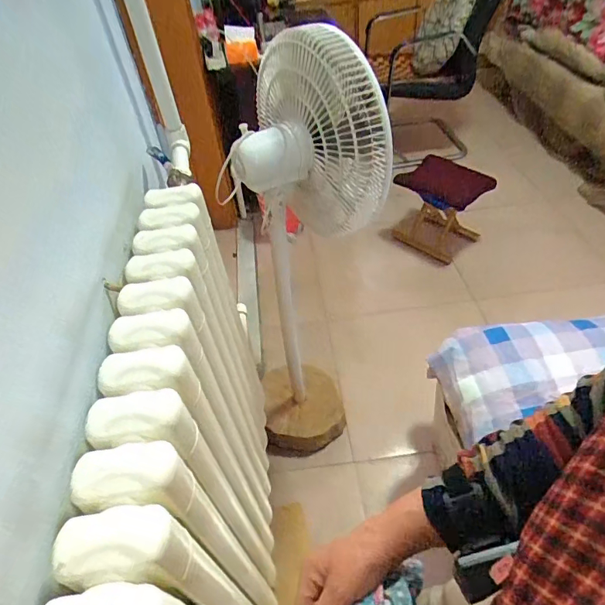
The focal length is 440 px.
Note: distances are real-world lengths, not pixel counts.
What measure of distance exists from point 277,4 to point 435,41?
116.9cm

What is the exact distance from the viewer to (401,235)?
6.775 feet

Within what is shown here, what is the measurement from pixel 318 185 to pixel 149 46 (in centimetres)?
38.5

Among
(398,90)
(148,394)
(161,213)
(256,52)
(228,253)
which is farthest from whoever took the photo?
(398,90)

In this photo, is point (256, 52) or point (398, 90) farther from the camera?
point (398, 90)

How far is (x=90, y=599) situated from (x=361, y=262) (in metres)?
1.51

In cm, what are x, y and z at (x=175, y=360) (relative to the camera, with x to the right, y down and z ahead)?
(-14.1, 6.5, 49.4)

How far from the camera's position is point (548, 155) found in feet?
7.20

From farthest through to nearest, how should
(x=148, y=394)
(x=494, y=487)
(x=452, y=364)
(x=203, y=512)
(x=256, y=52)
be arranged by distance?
(x=256, y=52), (x=452, y=364), (x=203, y=512), (x=148, y=394), (x=494, y=487)

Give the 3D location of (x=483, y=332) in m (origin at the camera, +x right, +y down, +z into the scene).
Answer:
(0.421, 0.069, 1.032)

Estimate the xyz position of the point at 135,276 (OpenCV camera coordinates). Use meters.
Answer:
(-0.224, -0.035, 0.597)

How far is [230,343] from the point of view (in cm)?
82.2

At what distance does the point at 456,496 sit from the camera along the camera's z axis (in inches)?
15.48

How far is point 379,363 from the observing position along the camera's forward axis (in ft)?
5.40

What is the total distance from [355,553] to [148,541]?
17.6cm

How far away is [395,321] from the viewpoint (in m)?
1.66

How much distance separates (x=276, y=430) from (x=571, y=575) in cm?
117.8

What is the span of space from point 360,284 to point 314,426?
55.1 cm

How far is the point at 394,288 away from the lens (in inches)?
70.15

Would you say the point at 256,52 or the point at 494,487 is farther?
the point at 256,52

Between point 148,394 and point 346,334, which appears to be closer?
point 148,394

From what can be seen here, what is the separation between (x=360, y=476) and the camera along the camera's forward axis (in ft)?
4.41

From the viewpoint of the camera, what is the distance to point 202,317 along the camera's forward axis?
2.059 feet
